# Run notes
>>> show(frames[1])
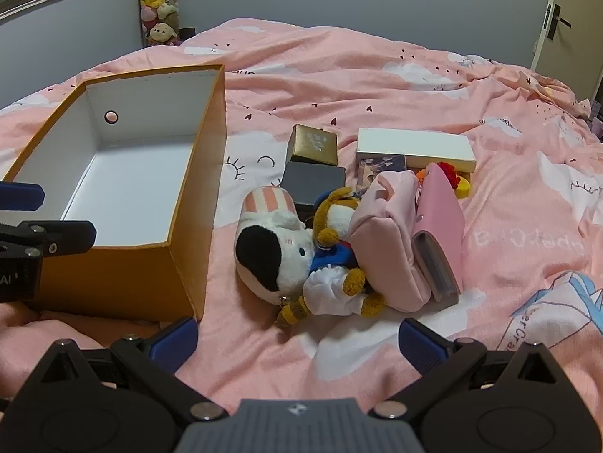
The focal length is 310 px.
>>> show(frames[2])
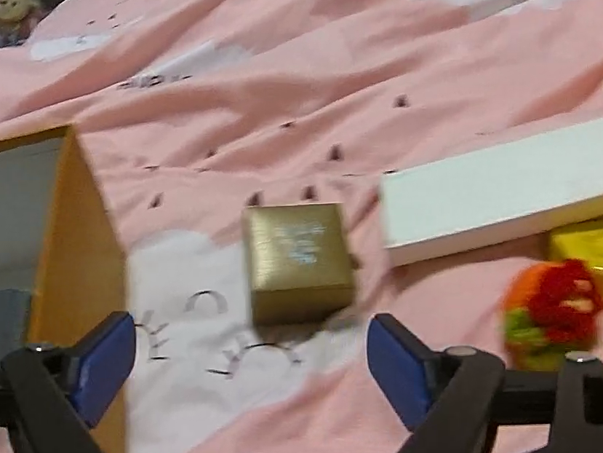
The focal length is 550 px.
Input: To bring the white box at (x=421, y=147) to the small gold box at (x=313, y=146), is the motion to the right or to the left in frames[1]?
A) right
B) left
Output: B) left
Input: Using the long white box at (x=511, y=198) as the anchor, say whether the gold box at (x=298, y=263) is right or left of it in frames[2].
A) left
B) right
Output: A) left
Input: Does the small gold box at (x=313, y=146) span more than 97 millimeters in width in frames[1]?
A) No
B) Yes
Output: A) No
